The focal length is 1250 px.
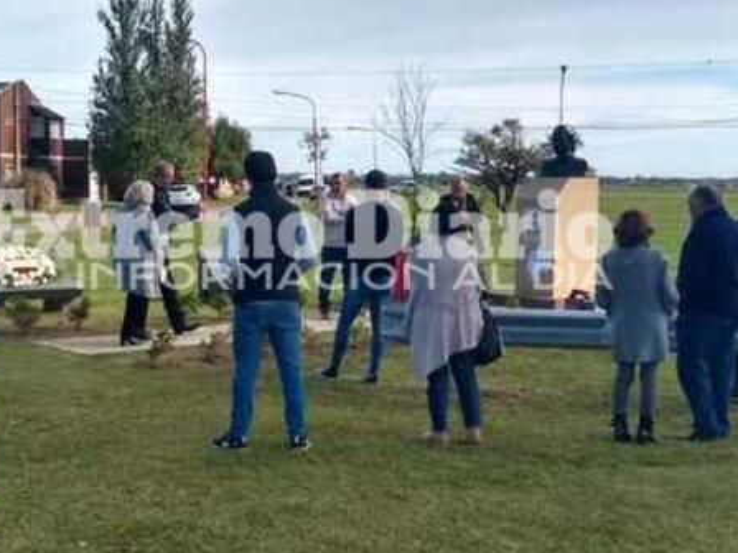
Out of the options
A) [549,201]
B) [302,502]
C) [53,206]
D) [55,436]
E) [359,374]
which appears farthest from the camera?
[53,206]

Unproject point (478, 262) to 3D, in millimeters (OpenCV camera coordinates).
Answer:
(760, -99, 8794)

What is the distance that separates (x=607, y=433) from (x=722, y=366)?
3.11ft

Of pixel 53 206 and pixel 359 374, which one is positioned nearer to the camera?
pixel 359 374

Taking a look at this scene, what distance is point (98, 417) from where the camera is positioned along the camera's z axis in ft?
30.4

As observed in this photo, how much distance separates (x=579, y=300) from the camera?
45.1ft

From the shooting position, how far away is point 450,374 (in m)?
8.85

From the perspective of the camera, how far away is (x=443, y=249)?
839cm

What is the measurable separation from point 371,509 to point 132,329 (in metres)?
6.73

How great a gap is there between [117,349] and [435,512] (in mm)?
6631

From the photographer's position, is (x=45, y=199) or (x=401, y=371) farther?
(x=45, y=199)

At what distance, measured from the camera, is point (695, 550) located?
6.16m

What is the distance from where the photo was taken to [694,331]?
8.85 meters

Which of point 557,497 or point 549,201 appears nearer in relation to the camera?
point 557,497

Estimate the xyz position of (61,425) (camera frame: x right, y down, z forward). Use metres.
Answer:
(-2.21, 1.07, 8.95)

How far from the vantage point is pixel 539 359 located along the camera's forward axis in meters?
12.4

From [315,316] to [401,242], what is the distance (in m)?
4.60

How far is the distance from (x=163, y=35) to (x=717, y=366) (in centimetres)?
5380

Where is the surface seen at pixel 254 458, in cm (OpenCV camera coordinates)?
(-73, 115, 795)

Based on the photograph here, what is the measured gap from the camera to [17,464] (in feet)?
25.3

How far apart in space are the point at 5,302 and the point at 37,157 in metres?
66.1

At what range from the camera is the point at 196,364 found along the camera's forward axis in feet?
38.4

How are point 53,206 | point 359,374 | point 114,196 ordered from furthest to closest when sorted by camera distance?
point 114,196 → point 53,206 → point 359,374
